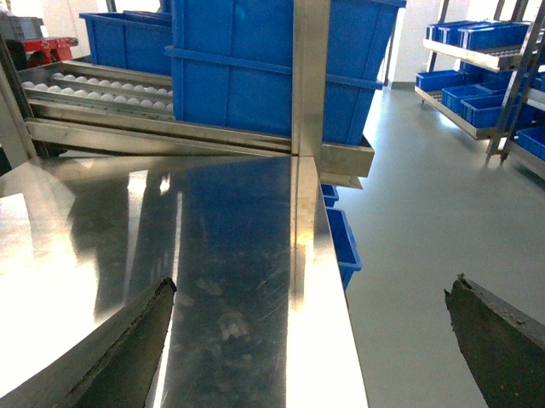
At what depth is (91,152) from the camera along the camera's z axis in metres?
0.763

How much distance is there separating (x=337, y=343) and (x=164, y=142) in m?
0.586

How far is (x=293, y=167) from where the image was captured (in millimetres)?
698

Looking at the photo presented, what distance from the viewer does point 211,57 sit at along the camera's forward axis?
72.7 centimetres

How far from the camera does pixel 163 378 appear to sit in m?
0.294

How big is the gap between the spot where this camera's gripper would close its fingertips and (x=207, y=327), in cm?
27.2

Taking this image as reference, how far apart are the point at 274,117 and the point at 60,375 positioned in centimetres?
77.1

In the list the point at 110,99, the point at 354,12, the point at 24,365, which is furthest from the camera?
the point at 110,99

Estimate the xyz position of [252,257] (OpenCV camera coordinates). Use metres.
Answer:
(-0.033, 0.060, 0.443)

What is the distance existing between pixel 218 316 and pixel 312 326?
0.098 metres

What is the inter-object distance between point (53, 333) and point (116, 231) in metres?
0.182

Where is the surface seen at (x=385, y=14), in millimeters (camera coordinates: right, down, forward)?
(214, -392, 671)

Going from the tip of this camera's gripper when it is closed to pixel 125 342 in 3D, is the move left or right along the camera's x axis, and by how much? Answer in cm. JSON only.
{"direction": "left", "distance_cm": 4.4}

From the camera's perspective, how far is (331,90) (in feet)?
2.469

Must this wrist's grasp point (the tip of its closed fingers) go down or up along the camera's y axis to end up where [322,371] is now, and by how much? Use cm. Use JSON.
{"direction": "down", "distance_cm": 12.0}

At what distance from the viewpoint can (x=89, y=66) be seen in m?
1.128

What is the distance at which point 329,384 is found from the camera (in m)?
0.290

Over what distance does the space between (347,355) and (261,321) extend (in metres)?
0.091

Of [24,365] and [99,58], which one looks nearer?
[24,365]

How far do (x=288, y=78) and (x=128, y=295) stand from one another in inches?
22.18

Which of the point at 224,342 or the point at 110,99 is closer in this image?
the point at 224,342

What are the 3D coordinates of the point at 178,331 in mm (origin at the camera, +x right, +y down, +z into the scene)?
(-99, 120, 338)

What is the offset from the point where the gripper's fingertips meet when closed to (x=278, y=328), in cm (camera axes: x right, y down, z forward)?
(-0.9, 9.6, 24.1)

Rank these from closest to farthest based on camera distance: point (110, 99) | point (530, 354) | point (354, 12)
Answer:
point (530, 354)
point (354, 12)
point (110, 99)

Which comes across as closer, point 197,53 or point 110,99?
point 197,53

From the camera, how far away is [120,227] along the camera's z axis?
1.639ft

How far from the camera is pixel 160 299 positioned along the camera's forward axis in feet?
0.308
